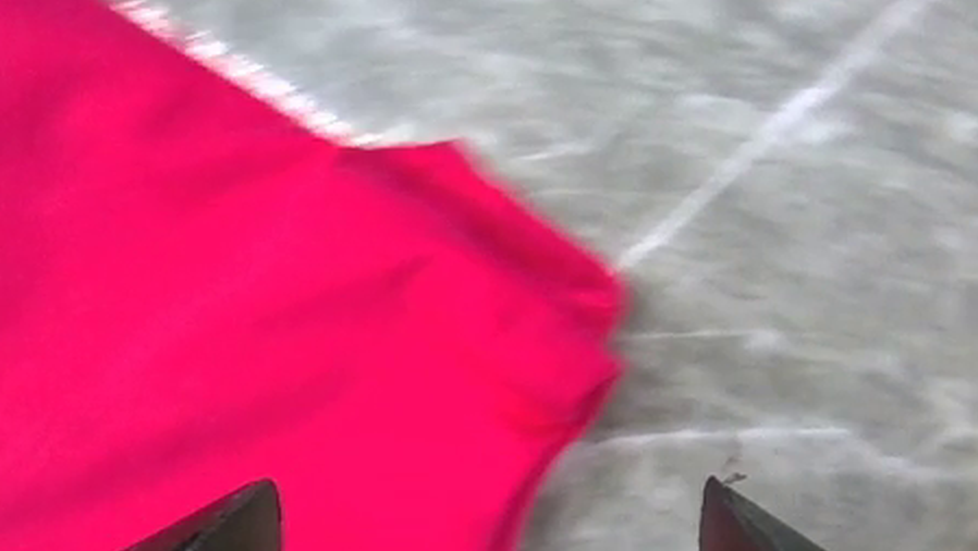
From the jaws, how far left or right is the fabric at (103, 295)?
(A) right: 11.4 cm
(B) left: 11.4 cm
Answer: B
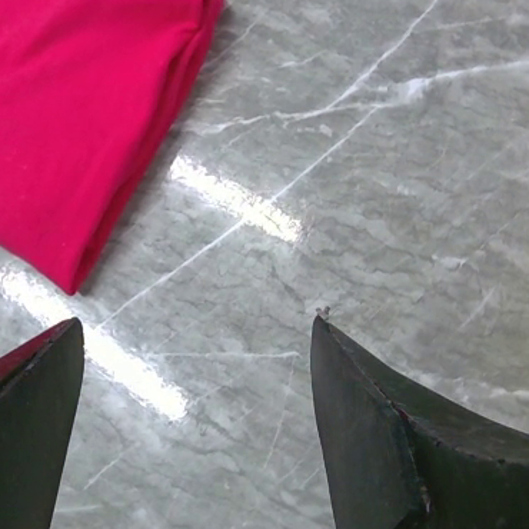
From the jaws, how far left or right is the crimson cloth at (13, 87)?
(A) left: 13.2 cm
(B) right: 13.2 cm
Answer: A
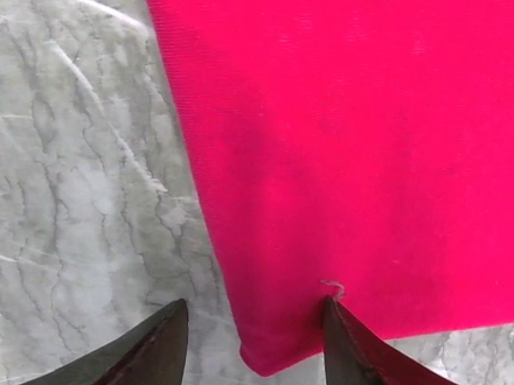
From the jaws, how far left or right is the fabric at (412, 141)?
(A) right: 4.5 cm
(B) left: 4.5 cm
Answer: A
